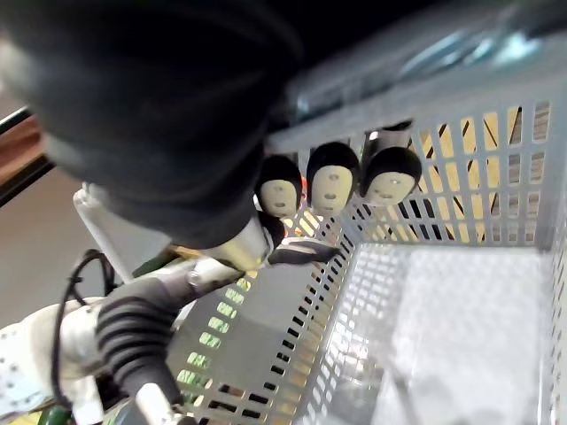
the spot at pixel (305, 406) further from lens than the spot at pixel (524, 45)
yes

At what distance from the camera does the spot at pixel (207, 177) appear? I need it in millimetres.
62mm

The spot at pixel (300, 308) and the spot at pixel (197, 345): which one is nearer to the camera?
the spot at pixel (197, 345)

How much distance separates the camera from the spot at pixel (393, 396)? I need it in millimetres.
266mm

